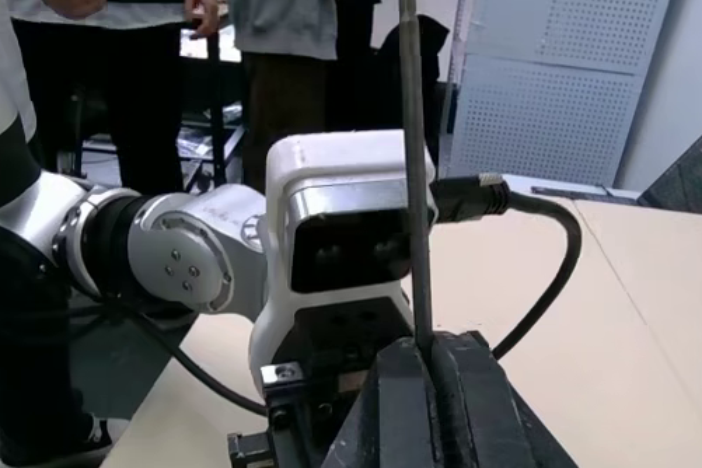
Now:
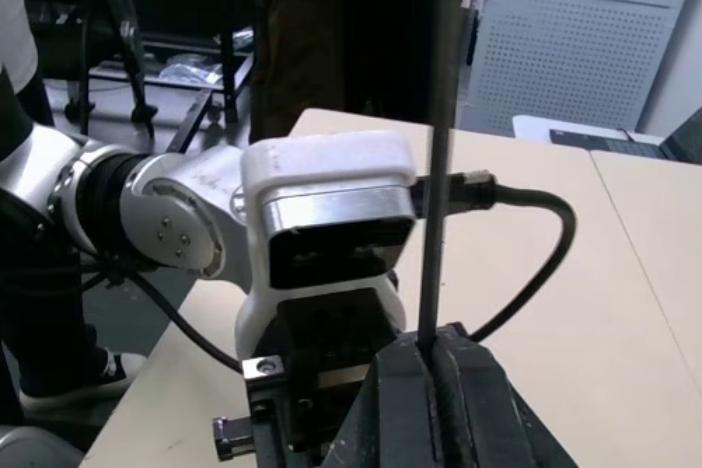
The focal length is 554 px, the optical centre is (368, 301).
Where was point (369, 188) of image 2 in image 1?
[390, 180]
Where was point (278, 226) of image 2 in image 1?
[304, 214]
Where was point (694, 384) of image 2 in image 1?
[698, 414]
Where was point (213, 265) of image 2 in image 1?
[221, 297]
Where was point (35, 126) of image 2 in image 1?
[43, 172]
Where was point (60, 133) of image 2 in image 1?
[67, 179]
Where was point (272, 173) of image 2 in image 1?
[298, 164]
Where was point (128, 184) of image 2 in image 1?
[136, 221]
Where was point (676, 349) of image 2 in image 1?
[676, 381]
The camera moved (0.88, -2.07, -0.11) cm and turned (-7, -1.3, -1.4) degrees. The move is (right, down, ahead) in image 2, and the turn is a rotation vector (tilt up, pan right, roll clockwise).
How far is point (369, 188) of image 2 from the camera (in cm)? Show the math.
Match in image 1: (390, 180)
Lens distortion: small
With the camera's turn undone = (390, 180) rotated by (7, 1.3, 1.4) degrees = (408, 107)
Disparity in y = 107 − 188 = -81 px
Pixels from centre = 107 − 301 = -194 px
Depth = (focal length × move down − pixels from centre × move ahead) / disparity = (554 × (-2.07) − (-194) × (-0.11)) / (-81) = (-1146.78 − 21.34) / (-81) = -1168.12 / (-81) = 14.4 cm
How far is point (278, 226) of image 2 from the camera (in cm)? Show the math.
Match in image 1: (304, 214)
Lens distortion: small
With the camera's turn undone = (304, 214) rotated by (7, 1.3, 1.4) degrees = (318, 142)
Disparity in y = 142 − 226 = -84 px
Pixels from centre = 142 − 301 = -159 px
Depth = (focal length × move down − pixels from centre × move ahead) / disparity = (554 × (-2.07) − (-159) × (-0.11)) / (-84) = (-1146.78 − 17.49) / (-84) = -1164.27 / (-84) = 13.9 cm
